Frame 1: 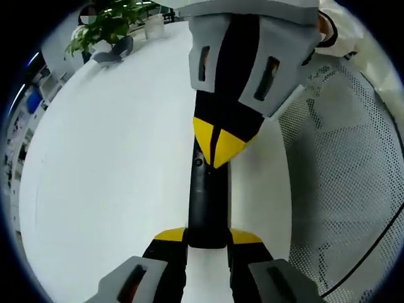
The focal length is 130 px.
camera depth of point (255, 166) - 15.3 cm
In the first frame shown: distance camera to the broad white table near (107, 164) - 14.8 cm
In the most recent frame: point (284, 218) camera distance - 12.9 cm
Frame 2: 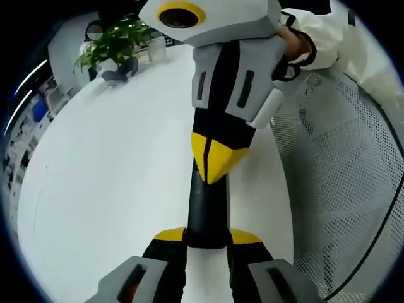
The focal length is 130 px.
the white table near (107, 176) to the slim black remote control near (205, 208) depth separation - 4.0 cm
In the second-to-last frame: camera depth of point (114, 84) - 22.5 cm
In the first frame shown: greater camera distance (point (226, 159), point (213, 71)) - Point (226, 159)
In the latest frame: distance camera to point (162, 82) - 32.2 cm
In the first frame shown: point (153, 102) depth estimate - 19.0 cm
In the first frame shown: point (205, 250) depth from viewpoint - 11.6 cm
